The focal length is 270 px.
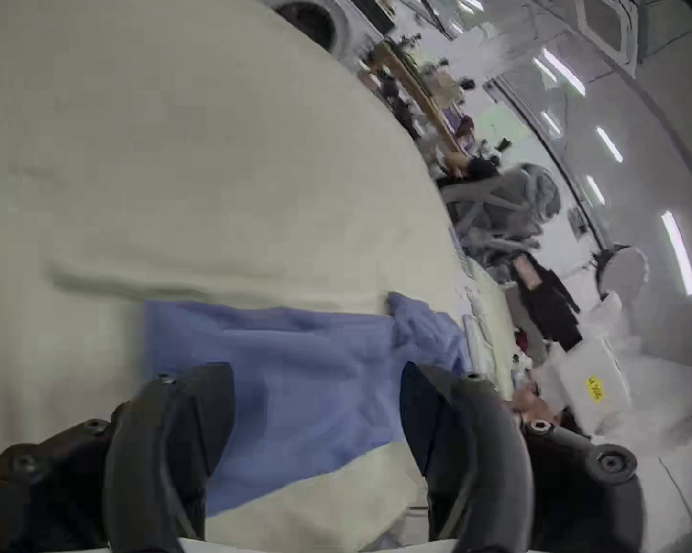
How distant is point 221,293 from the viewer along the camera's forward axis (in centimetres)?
18.0

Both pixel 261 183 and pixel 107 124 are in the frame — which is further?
pixel 261 183

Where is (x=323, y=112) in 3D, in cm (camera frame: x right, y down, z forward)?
(-3.7, -30.3, 44.2)

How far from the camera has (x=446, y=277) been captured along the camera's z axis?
67.9 centimetres

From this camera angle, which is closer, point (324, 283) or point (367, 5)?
point (324, 283)

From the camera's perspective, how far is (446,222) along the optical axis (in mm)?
989

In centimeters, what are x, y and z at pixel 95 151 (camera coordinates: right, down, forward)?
(-16.6, -8.0, 11.5)

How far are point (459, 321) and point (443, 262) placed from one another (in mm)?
163

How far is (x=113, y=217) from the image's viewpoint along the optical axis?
124 millimetres

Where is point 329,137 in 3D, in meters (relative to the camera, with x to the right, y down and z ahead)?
(-0.024, -0.232, 0.415)

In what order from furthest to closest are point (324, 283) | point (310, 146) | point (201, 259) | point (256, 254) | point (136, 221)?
point (310, 146) → point (324, 283) → point (256, 254) → point (201, 259) → point (136, 221)

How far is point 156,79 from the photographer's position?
0.535 feet

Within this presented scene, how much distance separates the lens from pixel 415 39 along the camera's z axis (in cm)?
440.9

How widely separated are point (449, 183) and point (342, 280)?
4.292 ft

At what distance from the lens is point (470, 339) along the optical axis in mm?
642

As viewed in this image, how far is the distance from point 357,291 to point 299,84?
389mm

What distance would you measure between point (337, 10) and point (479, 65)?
20.273 feet

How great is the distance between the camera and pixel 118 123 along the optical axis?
13.1 cm

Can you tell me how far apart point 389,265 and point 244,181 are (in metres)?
0.261

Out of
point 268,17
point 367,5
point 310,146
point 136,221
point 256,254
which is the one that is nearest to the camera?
point 136,221

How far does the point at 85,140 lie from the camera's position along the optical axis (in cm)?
10.8

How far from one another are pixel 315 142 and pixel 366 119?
39.7 cm

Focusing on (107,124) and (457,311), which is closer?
(107,124)
